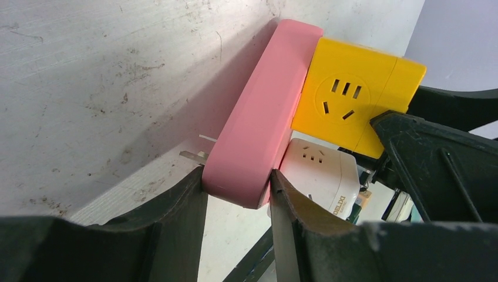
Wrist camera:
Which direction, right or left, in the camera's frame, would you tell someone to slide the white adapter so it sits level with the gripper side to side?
left

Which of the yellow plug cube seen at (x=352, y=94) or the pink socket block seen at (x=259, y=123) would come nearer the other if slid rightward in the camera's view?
the pink socket block

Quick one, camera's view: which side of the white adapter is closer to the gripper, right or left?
left

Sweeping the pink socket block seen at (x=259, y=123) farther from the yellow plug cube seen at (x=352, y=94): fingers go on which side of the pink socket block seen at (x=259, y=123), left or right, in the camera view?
right

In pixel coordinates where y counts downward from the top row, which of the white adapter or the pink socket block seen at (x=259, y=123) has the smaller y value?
the pink socket block

